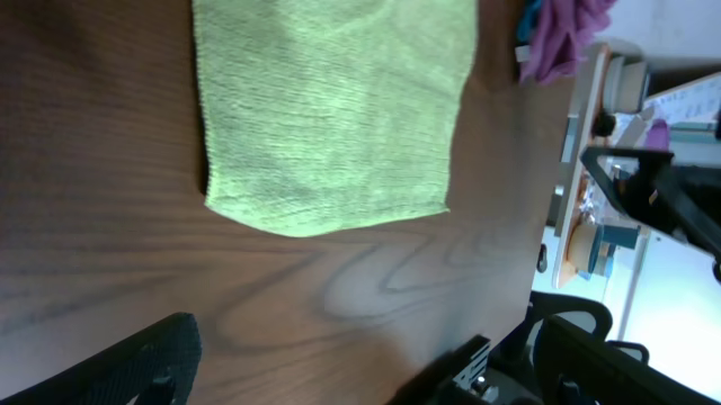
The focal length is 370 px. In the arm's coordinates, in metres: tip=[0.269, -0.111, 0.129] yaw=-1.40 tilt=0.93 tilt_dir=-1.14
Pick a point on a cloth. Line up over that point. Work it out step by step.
Cloth: pixel (331, 77)
Spot straight below the gripper: (134, 226)
Error right in the image ≈ 0.137 m
Error up in the image ≈ 0.079 m
Image right, in the arm's axes = (cos(yaw), sin(yaw)) = (cos(-1.40), sin(-1.40)) = (0.170, -0.985)
Image up, in the arm's axes = (-sin(yaw), cos(yaw)) = (0.985, 0.170)
Move = error right · image right + error up · image up = 0.137 · (0.170, -0.985) + 0.079 · (0.985, 0.170) = (0.101, -0.122) m
Target = tip + move = (0.269, -0.111) + (0.101, -0.122) = (0.370, -0.233) m
Distance to move = √(0.101² + (-0.122)²) = 0.158 m
Lined up already (within 0.02 m)? 0.158 ≥ 0.02, so no
